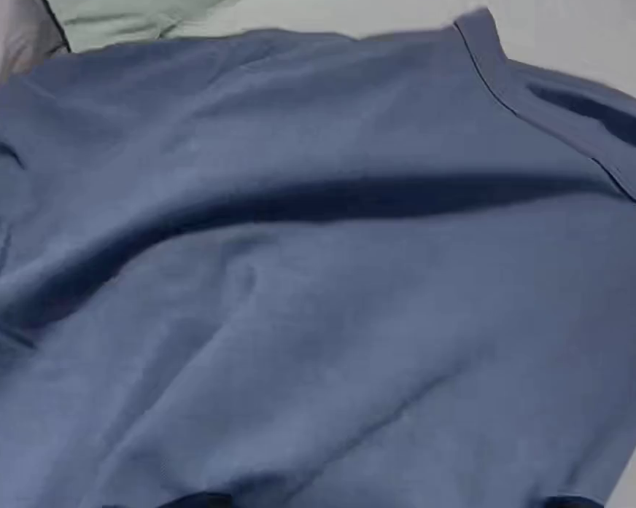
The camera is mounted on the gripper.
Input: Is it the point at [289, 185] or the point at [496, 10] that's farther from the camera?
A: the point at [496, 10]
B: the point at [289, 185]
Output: A
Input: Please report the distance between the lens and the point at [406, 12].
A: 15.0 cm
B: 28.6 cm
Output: B
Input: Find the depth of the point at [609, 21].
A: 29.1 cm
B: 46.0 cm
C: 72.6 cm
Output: A
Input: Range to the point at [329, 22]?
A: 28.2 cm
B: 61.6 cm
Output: A
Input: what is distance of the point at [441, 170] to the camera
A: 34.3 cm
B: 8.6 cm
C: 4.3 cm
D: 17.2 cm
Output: D
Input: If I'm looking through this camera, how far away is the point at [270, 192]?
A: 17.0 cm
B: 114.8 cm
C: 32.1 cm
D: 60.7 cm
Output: A
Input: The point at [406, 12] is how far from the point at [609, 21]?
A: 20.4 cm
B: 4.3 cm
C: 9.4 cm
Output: A
